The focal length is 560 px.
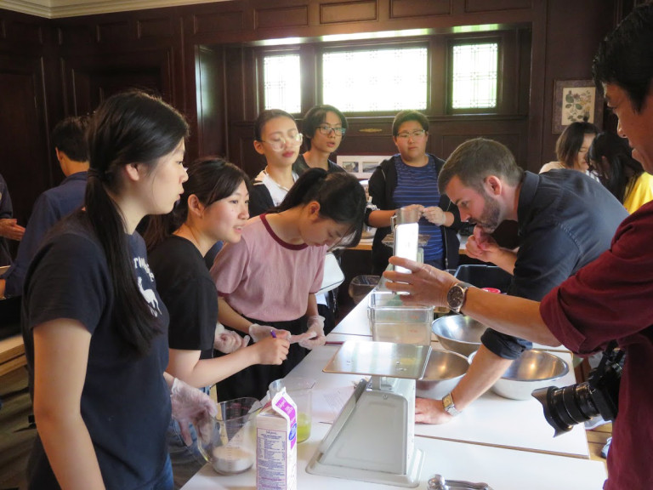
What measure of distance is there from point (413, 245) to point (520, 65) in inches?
134

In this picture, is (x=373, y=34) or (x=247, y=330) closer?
(x=247, y=330)

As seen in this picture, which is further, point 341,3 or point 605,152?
point 341,3

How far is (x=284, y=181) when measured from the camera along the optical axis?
2746 mm

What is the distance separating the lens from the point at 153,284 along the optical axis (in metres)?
1.12

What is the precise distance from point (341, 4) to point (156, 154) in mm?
3906

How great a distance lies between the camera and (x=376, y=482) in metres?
1.08

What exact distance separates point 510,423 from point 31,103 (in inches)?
207

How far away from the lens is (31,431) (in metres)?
2.79

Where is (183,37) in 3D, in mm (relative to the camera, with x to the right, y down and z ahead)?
(-1249, -1805, 4867)

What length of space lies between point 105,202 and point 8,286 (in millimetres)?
1815

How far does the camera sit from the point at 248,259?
1.81m

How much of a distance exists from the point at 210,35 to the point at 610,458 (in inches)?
184

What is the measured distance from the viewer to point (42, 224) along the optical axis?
2.31m

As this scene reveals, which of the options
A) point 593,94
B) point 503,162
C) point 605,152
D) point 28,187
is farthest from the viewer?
point 28,187

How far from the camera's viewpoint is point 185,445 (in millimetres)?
1207

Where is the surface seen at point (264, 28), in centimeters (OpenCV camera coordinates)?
(-52, -181, 467)

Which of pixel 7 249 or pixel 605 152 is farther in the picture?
pixel 7 249

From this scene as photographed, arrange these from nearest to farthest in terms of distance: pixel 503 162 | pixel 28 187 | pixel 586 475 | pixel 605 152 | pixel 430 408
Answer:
pixel 586 475 → pixel 430 408 → pixel 503 162 → pixel 605 152 → pixel 28 187

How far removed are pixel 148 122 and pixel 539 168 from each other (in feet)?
12.6

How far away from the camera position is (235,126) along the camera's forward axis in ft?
17.2

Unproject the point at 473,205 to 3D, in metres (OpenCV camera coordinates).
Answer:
(0.46, -0.12, 1.74)

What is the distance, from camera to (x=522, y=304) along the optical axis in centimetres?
106
